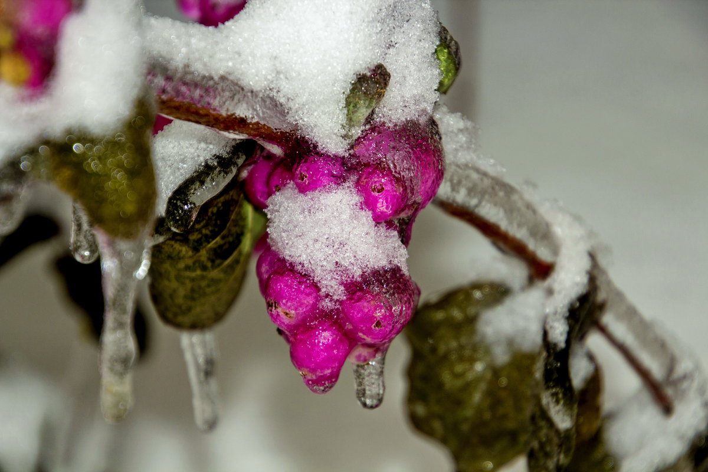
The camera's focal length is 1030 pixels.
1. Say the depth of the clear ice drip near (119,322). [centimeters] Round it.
12
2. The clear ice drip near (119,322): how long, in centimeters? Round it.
2
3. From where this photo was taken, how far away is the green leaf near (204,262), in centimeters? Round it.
15
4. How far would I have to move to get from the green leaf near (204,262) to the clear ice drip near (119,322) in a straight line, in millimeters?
31
